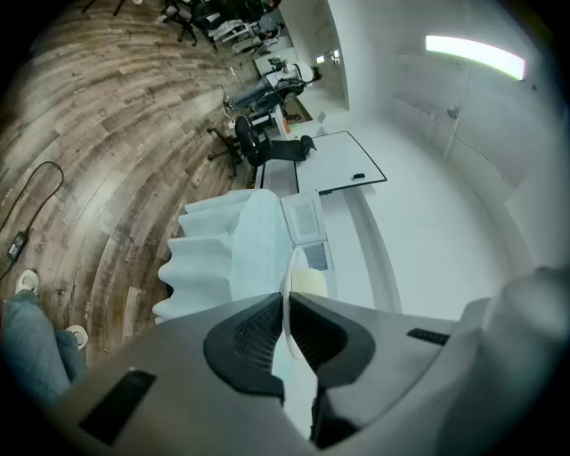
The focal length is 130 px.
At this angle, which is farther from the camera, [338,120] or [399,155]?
[338,120]

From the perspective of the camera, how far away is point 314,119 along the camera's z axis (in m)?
2.53

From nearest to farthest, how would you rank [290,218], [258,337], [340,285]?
[258,337], [290,218], [340,285]

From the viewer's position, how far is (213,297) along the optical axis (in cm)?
30.7

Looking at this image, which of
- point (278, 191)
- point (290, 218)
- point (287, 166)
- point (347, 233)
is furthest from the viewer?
point (287, 166)

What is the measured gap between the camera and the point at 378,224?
108.2 centimetres

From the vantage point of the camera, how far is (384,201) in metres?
1.17

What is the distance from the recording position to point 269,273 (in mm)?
518

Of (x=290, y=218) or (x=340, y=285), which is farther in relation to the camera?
(x=340, y=285)

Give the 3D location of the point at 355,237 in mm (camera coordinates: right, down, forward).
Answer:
(712, 95, 1247)

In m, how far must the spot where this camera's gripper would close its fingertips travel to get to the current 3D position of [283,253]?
0.65

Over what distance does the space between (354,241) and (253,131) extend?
171.6 cm

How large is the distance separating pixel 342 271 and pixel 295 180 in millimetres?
1395

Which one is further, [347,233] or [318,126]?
[318,126]

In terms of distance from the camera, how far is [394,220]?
3.438 feet

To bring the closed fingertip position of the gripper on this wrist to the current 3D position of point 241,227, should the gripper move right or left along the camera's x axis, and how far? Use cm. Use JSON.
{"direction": "left", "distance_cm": 13.7}

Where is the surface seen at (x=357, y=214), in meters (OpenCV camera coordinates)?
(0.797, -0.150, 1.356)

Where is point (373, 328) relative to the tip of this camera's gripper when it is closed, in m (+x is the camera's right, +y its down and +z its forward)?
(0.034, -0.006, -0.062)

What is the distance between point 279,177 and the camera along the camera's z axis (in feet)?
6.76

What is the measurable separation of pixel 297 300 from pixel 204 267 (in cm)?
33.0

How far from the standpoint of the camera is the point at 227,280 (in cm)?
29.4

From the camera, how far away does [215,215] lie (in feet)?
1.39

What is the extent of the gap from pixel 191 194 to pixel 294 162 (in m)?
1.26

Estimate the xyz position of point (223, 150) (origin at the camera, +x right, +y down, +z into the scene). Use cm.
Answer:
(-82.9, -105.6, 158.1)

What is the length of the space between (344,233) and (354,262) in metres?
0.31

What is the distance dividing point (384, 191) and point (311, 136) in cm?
170.9

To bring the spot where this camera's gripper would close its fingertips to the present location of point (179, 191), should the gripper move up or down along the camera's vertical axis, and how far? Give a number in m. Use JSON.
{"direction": "up", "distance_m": 0.357}
